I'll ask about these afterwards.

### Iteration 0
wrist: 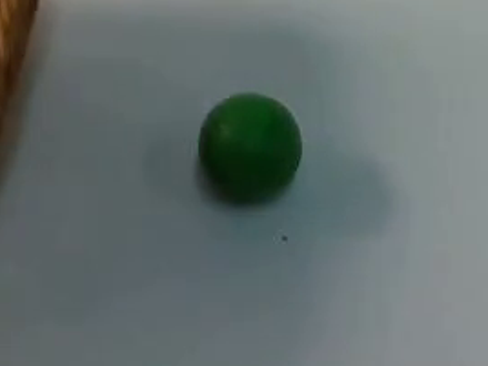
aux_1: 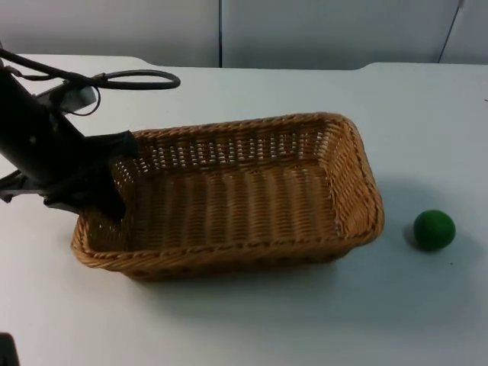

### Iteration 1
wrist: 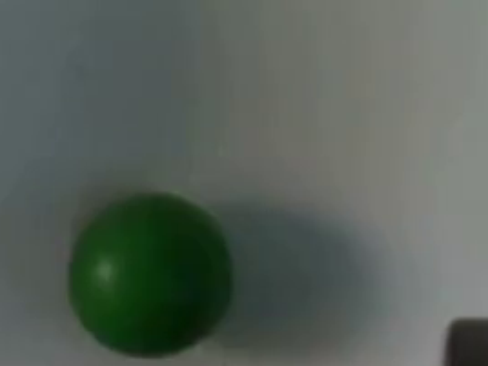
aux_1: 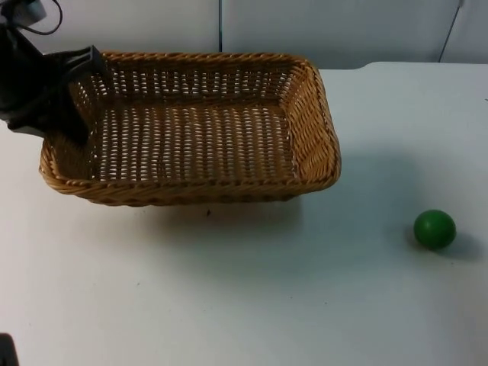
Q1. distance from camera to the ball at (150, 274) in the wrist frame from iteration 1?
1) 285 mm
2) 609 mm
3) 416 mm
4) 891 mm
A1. 1)

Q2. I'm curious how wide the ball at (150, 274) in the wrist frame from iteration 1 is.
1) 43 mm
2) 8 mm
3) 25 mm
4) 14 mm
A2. 1)

